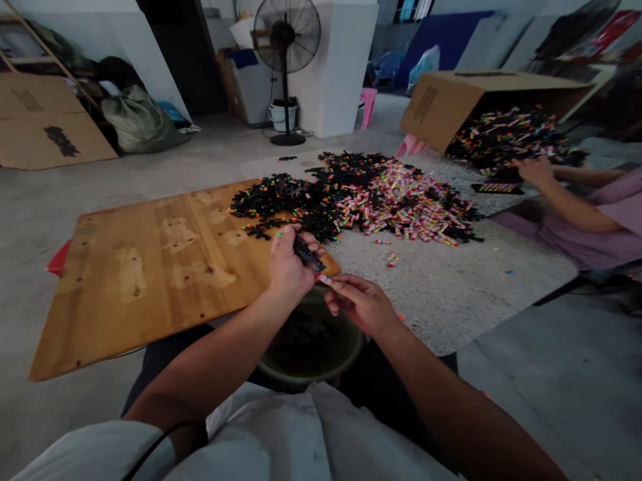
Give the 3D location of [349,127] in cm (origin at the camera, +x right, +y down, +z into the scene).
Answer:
(33.3, -182.2, 265.4)

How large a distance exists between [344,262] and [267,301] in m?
0.34

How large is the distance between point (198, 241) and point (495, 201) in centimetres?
111.1

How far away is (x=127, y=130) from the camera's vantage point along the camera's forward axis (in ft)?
6.01

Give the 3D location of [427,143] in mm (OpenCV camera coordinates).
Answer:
(644, -785, 1383)

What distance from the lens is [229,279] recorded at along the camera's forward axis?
52.3 centimetres

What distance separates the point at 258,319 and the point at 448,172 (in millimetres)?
1157

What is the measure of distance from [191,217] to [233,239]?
0.22 m

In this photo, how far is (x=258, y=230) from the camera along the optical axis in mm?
657

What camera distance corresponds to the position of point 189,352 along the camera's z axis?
0.867ft

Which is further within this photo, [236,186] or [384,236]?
[236,186]

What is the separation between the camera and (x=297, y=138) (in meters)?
2.66

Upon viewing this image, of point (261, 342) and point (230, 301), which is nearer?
point (261, 342)

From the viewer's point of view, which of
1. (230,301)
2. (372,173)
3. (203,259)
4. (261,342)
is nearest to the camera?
(261,342)

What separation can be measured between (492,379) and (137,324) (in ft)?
4.11

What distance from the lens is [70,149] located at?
73.68 inches

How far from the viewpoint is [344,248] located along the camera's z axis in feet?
2.13

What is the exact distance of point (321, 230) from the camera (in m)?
0.67

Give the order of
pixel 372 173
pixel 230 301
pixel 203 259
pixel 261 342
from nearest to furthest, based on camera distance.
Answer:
pixel 261 342, pixel 230 301, pixel 203 259, pixel 372 173

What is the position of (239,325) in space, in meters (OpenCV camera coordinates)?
(-0.114, 0.159, 0.284)

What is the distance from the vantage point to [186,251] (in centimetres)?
59.2

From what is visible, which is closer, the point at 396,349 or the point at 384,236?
the point at 396,349

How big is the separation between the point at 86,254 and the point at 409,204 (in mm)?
1020
